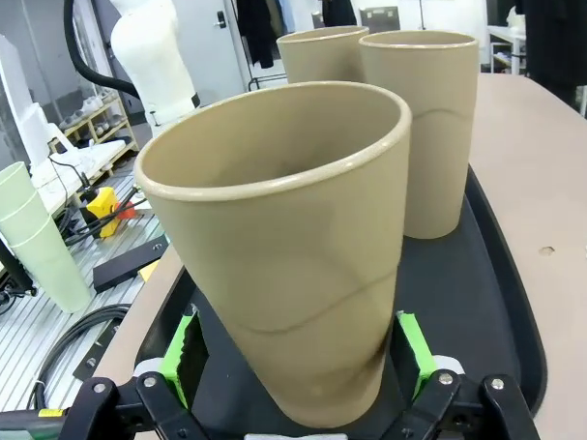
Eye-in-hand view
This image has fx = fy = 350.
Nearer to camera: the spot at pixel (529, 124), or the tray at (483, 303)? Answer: I'd say the tray at (483, 303).
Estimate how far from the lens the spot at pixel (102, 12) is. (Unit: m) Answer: Looks like 3.466 m.
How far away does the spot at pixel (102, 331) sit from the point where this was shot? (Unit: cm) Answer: 45.0 cm from the camera.
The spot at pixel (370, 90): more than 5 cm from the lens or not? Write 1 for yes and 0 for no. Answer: 1
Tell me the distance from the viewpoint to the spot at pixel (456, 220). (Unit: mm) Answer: Looks like 274 mm.
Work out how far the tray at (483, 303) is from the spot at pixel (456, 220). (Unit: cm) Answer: 8.5 cm
